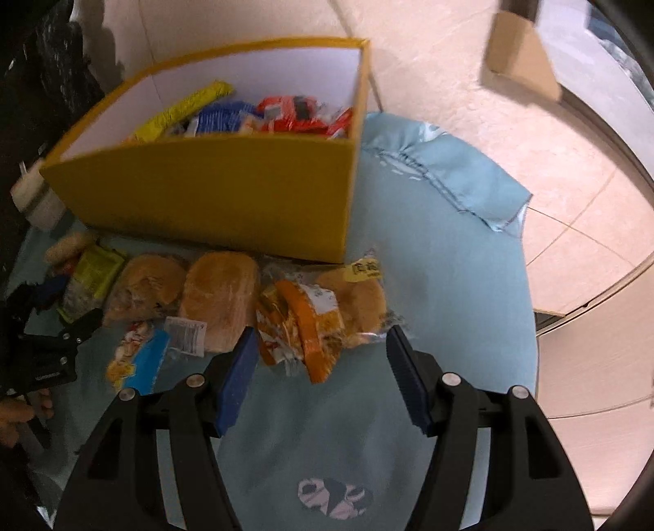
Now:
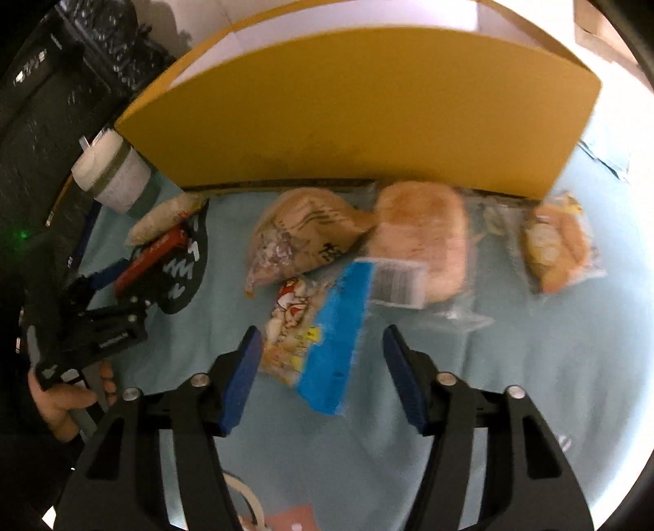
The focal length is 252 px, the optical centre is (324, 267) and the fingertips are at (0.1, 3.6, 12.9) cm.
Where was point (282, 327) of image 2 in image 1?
[123, 354]
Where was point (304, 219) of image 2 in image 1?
[140, 282]
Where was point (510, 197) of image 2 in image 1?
[303, 260]
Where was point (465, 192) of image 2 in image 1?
[262, 256]
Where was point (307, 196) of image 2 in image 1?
[144, 265]
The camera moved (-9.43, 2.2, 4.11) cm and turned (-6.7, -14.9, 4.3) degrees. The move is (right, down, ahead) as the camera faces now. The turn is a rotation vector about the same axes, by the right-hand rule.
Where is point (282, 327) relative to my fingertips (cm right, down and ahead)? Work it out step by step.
Same point in image 1: (123, 354)
Lens distortion: too large to triangulate
Estimated depth ≈ 14.0 cm
Right of the camera = (x − centre x) × depth / focal length = (282 − 324) × 14.0 / 252 = -2.3 cm
Down from the camera = (y − centre y) × depth / focal length = (327 − 267) × 14.0 / 252 = 3.3 cm
From the fingertips = (right, down, depth) − fingertips = (-2.3, 3.3, 14.0) − (0.1, 3.6, 12.9) = (-2.4, -0.3, 1.1) cm
Would the fingertips close on that exact spot? maybe
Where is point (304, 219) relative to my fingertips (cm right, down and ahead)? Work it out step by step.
Same point in image 1: (140, 282)
Lens distortion: too large to triangulate
Estimated depth ≈ 13.8 cm
Right of the camera = (x − centre x) × depth / focal length = (304 − 324) × 13.8 / 252 = -1.1 cm
Down from the camera = (y − centre y) × depth / focal length = (219 − 267) × 13.8 / 252 = -2.6 cm
From the fingertips = (right, down, depth) − fingertips = (-1.1, -2.6, 13.8) − (0.1, 3.6, 12.9) = (-1.2, -6.2, 0.9) cm
Would the fingertips close on that exact spot? no
